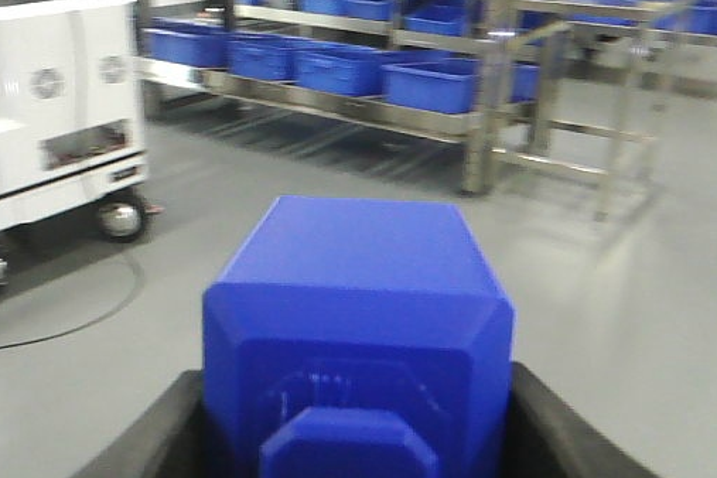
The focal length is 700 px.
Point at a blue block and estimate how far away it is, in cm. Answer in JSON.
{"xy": [355, 352], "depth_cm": 10.3}
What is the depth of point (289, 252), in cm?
13.3
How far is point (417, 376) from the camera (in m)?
0.102
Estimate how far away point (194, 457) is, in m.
0.105
